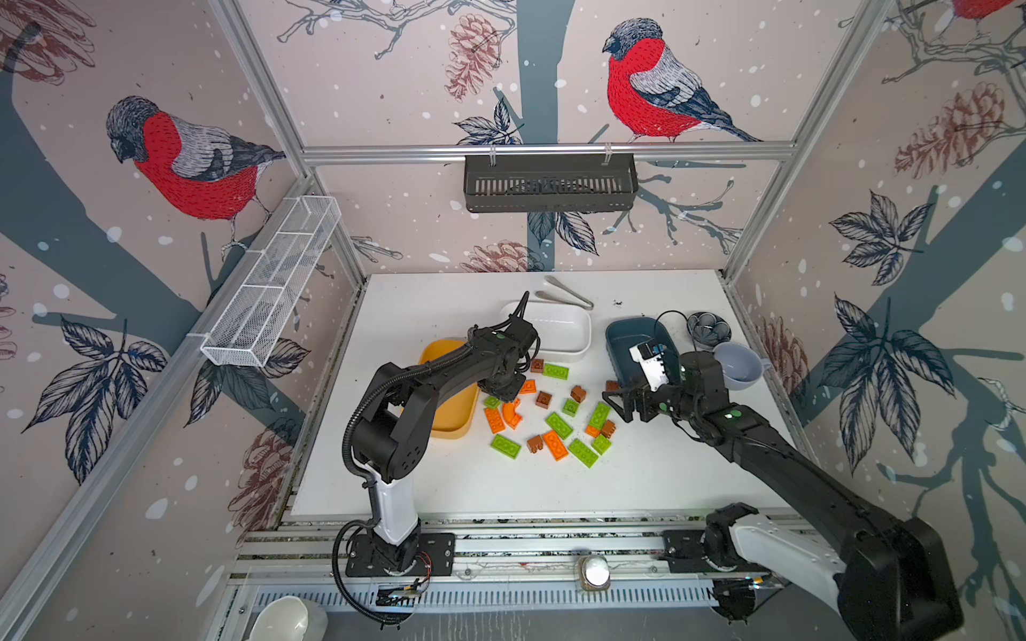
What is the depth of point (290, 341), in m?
0.949
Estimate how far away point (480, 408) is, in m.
0.947
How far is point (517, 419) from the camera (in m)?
0.920
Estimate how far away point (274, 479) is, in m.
0.867
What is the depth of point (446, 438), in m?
0.895
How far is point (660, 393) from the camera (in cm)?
72.7
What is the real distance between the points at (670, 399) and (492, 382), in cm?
34.5
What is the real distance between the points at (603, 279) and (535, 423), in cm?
52.4
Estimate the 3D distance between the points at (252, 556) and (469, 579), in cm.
42.9
